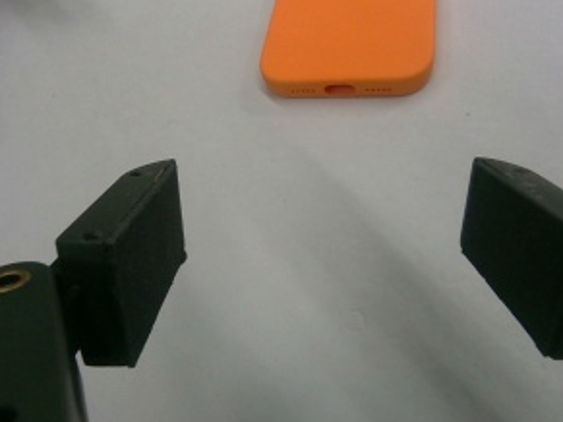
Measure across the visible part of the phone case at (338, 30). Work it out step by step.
Real size: about 7.1 cm
Edges: (269, 30), (432, 30)
Size in pixels = 432 - 269 = 163 px
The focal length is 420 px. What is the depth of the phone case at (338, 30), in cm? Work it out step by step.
Depth = focal length * real size / size in pixels = 420 * 7.1 / 163 = 18.3 cm
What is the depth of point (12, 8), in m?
0.279
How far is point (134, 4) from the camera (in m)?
0.248
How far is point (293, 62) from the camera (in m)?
0.181
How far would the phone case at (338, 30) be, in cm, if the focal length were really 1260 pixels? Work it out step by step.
Depth = focal length * real size / size in pixels = 1260 * 7.1 / 163 = 54.9 cm
